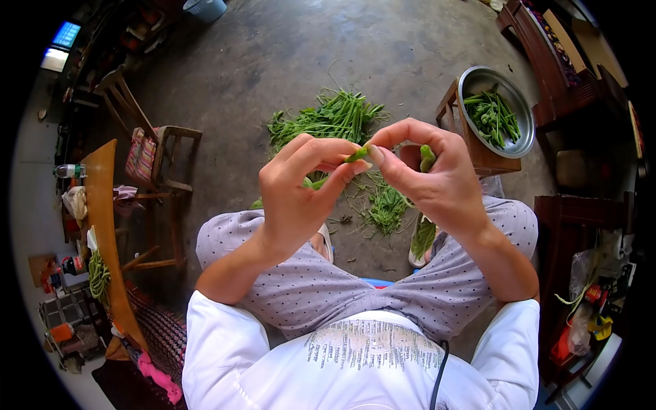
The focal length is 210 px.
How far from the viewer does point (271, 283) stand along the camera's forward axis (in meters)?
0.37

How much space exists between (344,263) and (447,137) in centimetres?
72.9

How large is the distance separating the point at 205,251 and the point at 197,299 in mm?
96

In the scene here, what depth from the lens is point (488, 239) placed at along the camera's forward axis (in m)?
0.14

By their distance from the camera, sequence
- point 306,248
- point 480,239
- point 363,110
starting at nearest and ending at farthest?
point 480,239, point 306,248, point 363,110

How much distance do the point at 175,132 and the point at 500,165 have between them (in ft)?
4.05

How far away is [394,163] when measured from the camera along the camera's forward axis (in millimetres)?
154

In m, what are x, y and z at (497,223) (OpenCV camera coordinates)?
(0.284, 0.030, 0.275)

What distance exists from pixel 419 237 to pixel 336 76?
817 millimetres

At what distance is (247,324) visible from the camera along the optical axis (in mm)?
247

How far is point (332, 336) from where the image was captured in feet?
0.84

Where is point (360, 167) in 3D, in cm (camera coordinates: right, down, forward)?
(2.8, -3.5, 19.1)

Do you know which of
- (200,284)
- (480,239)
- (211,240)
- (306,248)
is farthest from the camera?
(306,248)

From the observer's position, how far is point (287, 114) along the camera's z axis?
83.0 cm

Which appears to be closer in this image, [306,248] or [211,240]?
[211,240]

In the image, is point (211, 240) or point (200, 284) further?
point (211, 240)

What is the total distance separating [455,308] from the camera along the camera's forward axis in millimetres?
314

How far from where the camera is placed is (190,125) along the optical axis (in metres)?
0.93

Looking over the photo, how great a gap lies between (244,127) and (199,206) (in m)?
0.47

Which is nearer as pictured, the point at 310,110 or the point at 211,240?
the point at 211,240

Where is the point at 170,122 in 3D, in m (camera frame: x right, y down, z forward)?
(-1.014, -0.528, 0.970)

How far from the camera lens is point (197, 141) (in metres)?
0.92

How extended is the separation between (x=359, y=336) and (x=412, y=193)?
0.23 m
